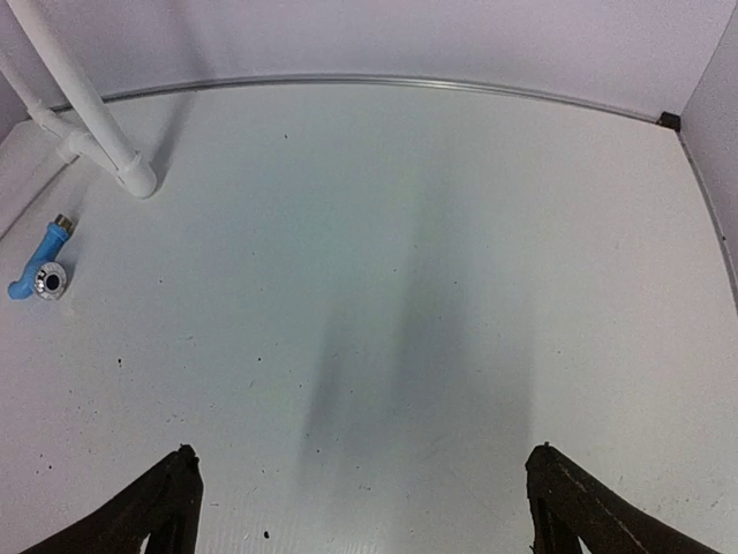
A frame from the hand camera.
> Determine the vertical component, in the gripper camera image, of the pipe seen at (x=134, y=173)'s offset from the gripper's pointing line. Measure in m.
up 0.027
> How far away from the viewer does the pipe seen at (x=134, y=173) sit? Measure in m. Digits only.
0.342
> Relative to my fingertips, how far to the side is the pipe seen at (x=134, y=173)? Measure in m.
left 0.226
